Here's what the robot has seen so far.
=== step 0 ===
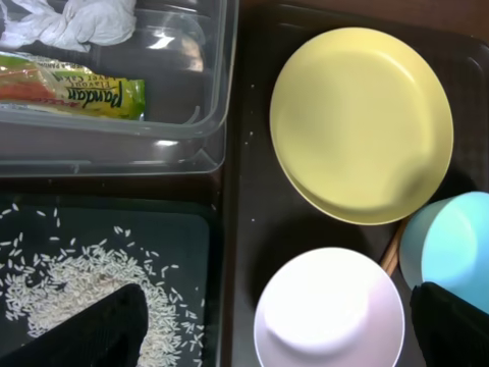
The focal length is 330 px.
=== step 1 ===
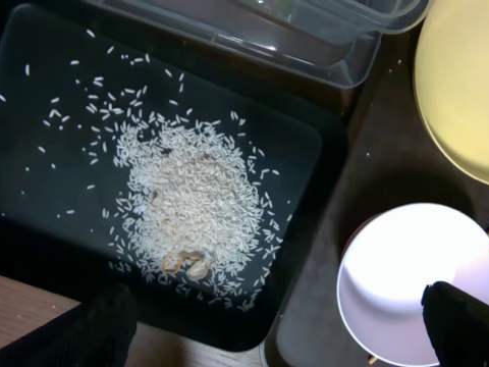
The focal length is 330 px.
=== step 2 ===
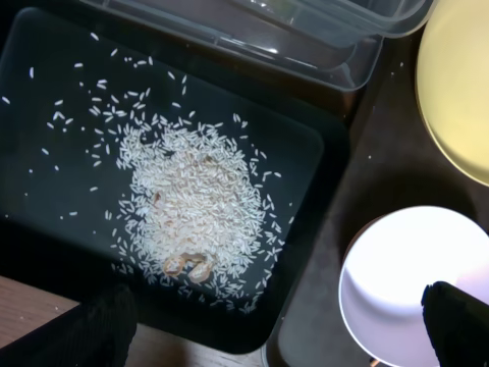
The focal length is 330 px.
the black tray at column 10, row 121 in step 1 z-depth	0.26 m.
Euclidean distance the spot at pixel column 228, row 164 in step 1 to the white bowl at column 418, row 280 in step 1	0.19 m.
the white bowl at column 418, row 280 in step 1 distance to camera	0.27 m.
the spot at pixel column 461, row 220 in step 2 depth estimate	0.22 m.
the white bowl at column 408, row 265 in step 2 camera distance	0.27 m.
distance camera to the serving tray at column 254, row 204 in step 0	0.30 m.
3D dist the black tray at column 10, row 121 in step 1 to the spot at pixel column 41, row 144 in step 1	0.03 m.
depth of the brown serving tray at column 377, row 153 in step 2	0.26 m.
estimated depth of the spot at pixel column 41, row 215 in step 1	0.27 m.
